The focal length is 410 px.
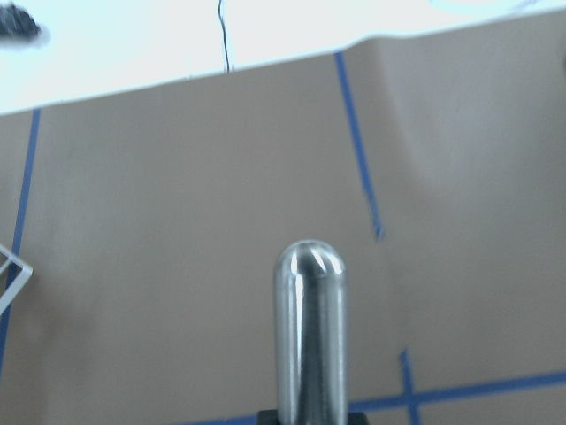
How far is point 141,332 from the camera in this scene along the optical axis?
16.89 inches

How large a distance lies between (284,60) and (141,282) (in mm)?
336

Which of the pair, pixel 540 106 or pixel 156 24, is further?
pixel 156 24

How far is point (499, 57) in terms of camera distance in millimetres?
511

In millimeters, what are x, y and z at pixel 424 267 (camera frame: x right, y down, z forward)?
(141, 53, 414)

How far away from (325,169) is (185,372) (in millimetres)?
264

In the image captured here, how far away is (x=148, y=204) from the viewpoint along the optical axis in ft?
1.601

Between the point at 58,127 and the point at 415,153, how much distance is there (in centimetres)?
46.1

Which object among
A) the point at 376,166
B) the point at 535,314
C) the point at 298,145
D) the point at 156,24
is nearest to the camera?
the point at 535,314

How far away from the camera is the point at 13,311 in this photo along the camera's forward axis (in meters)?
0.452

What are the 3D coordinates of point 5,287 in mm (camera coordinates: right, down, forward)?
(-315, 82, 464)

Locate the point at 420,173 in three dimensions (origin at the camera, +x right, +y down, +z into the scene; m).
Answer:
(0.151, -0.045, 0.455)

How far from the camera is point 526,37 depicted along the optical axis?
0.518 metres

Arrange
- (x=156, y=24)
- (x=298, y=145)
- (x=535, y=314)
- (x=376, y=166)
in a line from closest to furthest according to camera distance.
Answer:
(x=535, y=314) → (x=376, y=166) → (x=298, y=145) → (x=156, y=24)

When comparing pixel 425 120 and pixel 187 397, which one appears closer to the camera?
pixel 187 397

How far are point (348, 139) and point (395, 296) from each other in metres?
0.191

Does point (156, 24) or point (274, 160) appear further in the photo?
point (156, 24)

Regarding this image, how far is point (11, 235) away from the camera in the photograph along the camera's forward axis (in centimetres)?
49.2

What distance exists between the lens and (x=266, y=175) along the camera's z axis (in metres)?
0.483

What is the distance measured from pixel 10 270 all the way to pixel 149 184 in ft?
0.607

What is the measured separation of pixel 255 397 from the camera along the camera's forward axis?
0.392 m

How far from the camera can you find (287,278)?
116 millimetres

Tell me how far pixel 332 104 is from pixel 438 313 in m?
0.275
